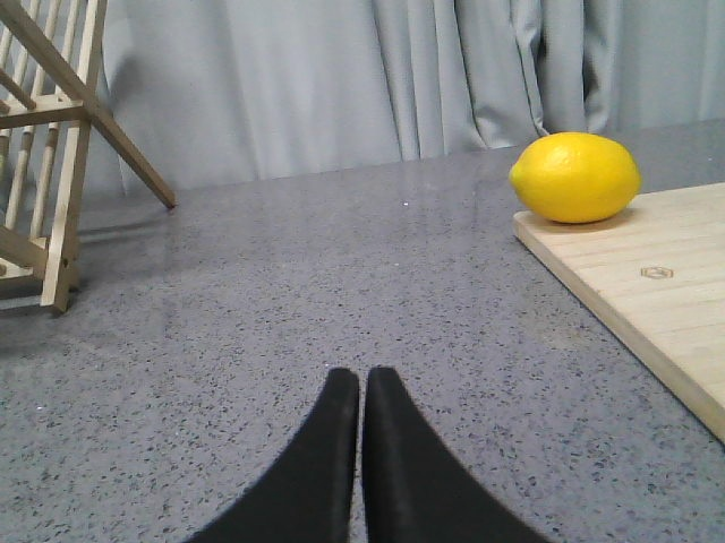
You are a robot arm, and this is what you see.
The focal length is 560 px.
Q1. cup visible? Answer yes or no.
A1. No

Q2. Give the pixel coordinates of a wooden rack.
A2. (51, 158)

